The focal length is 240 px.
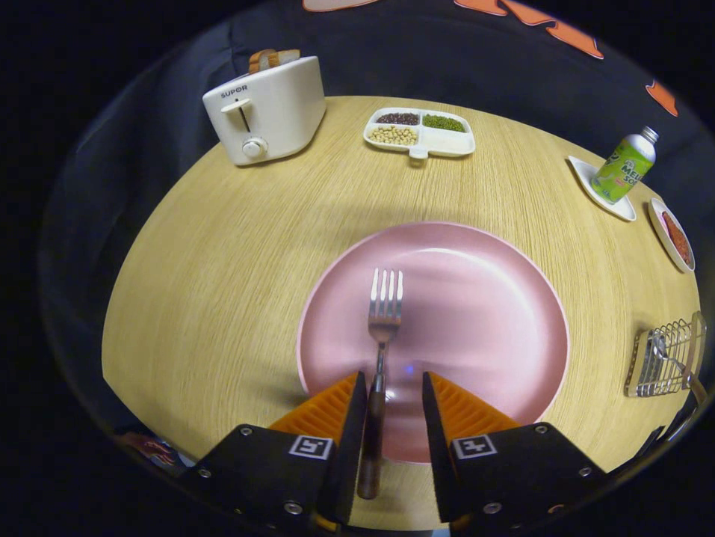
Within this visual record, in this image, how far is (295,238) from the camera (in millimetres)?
237

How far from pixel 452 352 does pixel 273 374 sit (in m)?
0.145

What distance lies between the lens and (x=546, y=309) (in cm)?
15.4

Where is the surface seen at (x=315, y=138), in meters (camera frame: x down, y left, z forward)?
(-0.233, 0.074, 0.333)

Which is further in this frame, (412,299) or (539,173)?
(539,173)

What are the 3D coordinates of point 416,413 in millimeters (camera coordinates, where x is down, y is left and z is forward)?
(120, -38, 144)

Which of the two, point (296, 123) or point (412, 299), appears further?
point (296, 123)

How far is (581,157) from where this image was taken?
292mm

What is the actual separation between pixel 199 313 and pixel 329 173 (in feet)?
0.769

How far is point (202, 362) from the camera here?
0.185 metres

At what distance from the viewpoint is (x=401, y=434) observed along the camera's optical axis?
0.134 metres

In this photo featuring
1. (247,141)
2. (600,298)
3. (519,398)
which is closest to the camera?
(519,398)

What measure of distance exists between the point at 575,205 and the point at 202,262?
1.577ft

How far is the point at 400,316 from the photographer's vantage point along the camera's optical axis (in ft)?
0.595

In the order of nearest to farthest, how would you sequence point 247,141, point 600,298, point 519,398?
1. point 519,398
2. point 600,298
3. point 247,141

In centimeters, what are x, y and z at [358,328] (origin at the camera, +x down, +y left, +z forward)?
(5.2, 0.0, 18.0)

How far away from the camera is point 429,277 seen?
195 mm

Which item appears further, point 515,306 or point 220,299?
point 220,299

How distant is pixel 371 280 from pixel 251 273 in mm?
118

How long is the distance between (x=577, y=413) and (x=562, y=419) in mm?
21

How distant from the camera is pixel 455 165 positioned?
0.894ft

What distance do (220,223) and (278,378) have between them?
211 mm

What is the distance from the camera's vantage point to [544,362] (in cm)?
13.8
